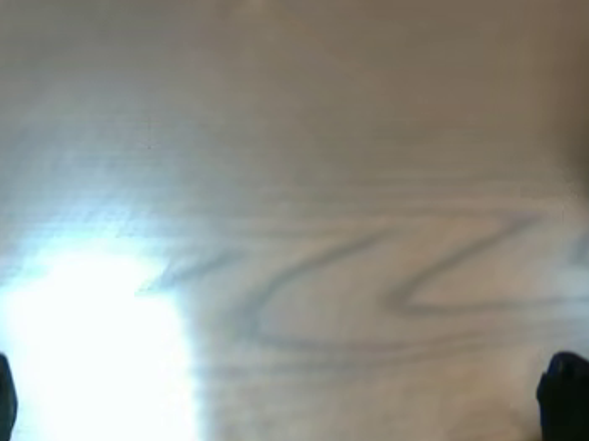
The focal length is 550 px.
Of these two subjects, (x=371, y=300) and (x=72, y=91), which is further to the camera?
(x=371, y=300)

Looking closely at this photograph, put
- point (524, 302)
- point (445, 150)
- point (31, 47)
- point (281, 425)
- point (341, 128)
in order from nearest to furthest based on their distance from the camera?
point (31, 47)
point (341, 128)
point (445, 150)
point (281, 425)
point (524, 302)

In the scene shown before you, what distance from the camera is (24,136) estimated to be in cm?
23.6

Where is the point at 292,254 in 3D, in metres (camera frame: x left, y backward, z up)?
(0.001, -0.305, -0.018)

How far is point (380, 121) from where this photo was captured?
296 millimetres

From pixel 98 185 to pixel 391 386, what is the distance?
229mm

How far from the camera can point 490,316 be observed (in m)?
0.38

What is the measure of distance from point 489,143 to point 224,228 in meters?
0.17

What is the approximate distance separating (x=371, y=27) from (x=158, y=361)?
21.0 cm

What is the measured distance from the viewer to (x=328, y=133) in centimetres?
28.7

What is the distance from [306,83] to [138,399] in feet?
0.64

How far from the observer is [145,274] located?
0.913ft

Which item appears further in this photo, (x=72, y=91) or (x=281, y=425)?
(x=281, y=425)

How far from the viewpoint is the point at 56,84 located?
0.23 metres

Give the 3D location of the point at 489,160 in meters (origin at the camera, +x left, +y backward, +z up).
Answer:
(-0.116, -0.330, 0.037)

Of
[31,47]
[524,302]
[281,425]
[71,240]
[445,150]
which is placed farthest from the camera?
[524,302]

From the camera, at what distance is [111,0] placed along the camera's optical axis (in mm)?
230

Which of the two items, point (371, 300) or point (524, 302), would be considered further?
point (524, 302)

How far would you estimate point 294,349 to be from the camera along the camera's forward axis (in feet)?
1.07

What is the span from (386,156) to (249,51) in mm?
98

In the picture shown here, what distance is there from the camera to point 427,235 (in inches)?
13.11

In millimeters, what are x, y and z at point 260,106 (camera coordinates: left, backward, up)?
(17, -269, 57)

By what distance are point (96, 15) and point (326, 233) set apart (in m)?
0.16
